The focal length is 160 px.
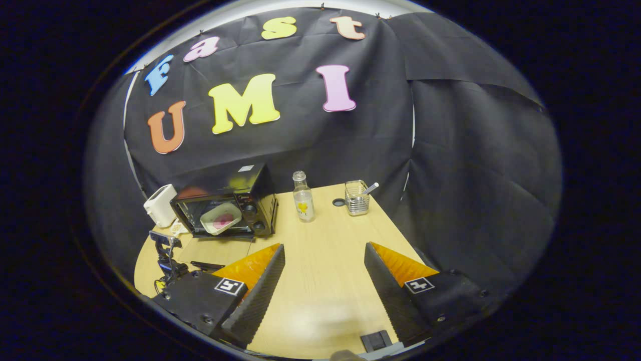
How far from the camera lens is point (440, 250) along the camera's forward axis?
26.21 inches

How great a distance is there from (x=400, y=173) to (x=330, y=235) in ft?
2.143

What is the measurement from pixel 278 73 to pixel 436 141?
855 millimetres

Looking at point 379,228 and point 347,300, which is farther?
point 379,228

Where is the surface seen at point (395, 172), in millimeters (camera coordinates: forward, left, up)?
(869, -435, 81)

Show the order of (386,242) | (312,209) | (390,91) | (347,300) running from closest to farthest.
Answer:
1. (347,300)
2. (386,242)
3. (312,209)
4. (390,91)

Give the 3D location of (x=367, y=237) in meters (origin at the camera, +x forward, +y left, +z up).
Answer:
(0.443, -0.137, -0.184)

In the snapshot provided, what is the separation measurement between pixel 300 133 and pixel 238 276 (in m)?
0.714

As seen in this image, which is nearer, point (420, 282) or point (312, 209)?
point (420, 282)

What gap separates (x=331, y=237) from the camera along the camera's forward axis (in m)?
0.464

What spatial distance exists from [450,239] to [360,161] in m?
0.718

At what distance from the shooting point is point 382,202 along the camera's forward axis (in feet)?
3.161

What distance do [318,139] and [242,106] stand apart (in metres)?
0.419

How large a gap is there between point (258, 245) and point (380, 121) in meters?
0.822

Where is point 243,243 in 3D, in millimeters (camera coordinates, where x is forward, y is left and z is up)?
(451, 261, -224)

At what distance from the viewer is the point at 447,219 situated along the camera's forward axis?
0.628 metres

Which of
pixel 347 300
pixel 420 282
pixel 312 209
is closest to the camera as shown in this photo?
pixel 420 282

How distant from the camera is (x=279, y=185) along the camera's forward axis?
80.6 centimetres

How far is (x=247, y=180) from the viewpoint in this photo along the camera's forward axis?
45.9cm

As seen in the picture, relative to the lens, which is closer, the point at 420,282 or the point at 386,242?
the point at 420,282

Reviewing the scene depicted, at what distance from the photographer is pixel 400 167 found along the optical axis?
33.71 inches

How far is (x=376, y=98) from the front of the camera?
662mm

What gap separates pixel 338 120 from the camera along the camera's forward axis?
0.701m
